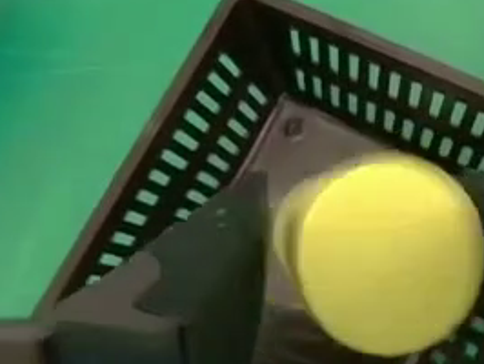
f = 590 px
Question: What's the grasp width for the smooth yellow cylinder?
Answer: 2.7 centimetres.

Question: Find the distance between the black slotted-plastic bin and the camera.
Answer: 18.1 centimetres.

